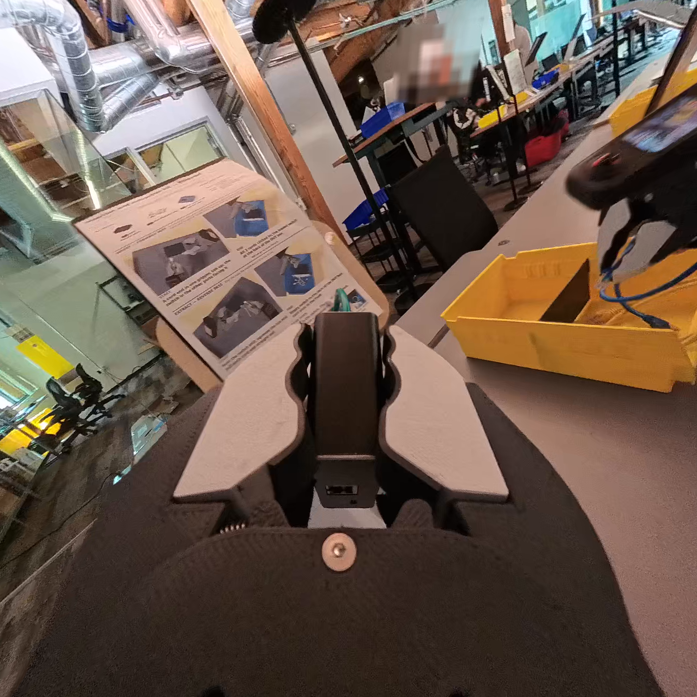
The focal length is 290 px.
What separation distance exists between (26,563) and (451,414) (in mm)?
3674

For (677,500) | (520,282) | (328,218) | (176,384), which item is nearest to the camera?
(677,500)

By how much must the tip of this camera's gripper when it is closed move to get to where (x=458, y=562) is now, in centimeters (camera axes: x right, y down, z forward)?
(1.9, 4.5, -9.5)

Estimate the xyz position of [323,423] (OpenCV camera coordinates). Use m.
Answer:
(-0.009, 0.026, 0.100)

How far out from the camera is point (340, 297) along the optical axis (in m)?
0.199

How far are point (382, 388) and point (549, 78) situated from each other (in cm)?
573.2

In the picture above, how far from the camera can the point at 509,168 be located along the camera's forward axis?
135.03 inches

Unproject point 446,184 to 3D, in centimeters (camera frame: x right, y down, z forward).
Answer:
(38.9, -65.3, 116.3)

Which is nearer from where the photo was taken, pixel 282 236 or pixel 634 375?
pixel 634 375

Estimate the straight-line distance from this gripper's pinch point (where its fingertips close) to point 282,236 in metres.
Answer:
0.408

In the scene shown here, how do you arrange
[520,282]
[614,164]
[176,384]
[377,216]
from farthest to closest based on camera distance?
1. [176,384]
2. [377,216]
3. [520,282]
4. [614,164]

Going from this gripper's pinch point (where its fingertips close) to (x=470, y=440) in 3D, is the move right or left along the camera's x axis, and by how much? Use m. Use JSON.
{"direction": "right", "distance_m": 0.031}

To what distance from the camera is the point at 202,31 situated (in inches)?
95.83

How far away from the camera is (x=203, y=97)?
3.429 m

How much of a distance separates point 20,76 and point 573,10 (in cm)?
681.8

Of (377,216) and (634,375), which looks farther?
(377,216)

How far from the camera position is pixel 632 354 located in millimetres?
327

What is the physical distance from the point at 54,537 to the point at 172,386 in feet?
6.518

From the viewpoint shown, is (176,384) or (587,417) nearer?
(587,417)

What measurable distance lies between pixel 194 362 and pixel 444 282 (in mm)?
688

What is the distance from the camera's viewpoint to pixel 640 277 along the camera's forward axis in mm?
440

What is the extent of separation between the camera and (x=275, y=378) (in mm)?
94

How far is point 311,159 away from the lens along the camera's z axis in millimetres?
4933

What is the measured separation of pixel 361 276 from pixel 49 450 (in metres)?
5.493

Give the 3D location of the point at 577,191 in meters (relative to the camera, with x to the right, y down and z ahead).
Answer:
(0.189, -0.129, 0.241)

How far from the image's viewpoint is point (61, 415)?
4.075 m

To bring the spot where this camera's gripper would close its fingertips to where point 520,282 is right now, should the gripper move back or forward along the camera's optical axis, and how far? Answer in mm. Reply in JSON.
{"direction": "forward", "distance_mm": 436}
